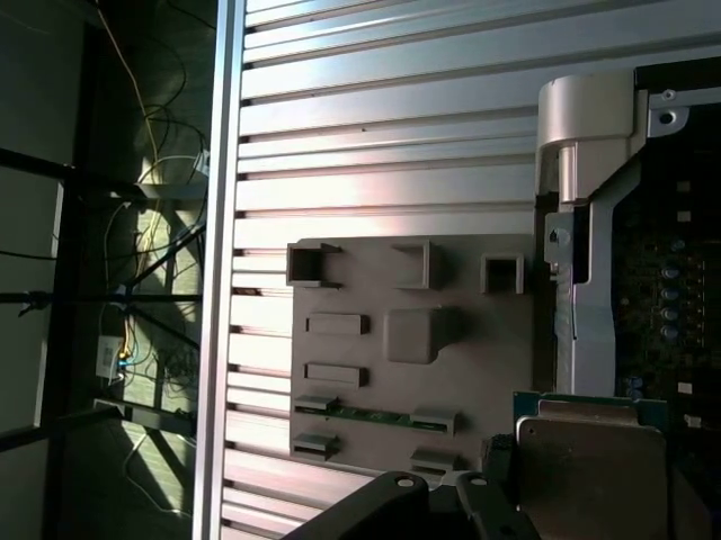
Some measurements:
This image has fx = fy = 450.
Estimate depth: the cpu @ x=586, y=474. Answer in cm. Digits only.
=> 13.5
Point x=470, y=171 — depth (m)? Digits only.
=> 0.355
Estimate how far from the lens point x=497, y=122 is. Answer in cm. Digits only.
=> 35.2
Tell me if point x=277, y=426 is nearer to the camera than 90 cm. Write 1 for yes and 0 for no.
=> 1
